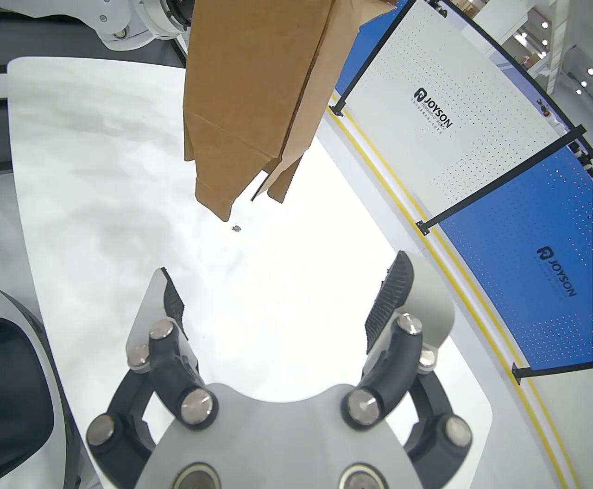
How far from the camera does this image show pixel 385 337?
78mm

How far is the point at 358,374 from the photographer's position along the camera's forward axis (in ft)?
1.139

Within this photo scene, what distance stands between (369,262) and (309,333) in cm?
22.0

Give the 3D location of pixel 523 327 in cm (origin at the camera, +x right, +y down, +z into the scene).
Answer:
(183.5, 64.6, 154.8)

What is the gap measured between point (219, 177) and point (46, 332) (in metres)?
0.244

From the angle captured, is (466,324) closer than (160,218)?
No

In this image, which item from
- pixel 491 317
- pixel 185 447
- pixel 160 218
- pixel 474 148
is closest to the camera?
pixel 185 447

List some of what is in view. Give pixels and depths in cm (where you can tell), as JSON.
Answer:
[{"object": "small dark scrap", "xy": [236, 228], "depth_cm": 37.2}, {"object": "carton", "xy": [258, 91]}]

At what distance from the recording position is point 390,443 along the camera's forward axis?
0.048m

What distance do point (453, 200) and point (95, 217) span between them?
2180 millimetres

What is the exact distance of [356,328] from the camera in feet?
1.263

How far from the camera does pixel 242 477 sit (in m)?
0.044

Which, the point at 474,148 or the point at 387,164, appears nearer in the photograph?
the point at 474,148

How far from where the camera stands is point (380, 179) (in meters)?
2.020

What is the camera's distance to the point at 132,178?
33.0cm

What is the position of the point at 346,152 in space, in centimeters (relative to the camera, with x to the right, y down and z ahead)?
(55.1, -80.2, 196.6)

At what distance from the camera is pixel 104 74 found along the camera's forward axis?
1.291ft

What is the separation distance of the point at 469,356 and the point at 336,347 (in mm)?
1783
